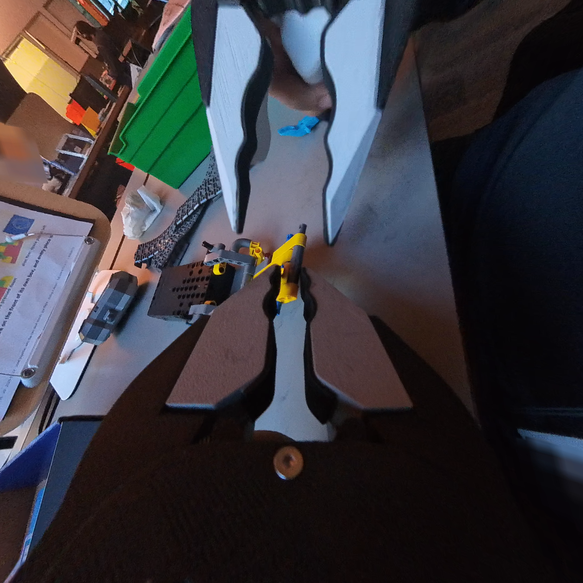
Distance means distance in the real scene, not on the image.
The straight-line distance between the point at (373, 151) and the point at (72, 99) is 505 cm.
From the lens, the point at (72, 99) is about 334 cm away.
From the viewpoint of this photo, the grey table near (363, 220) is 17 cm away.
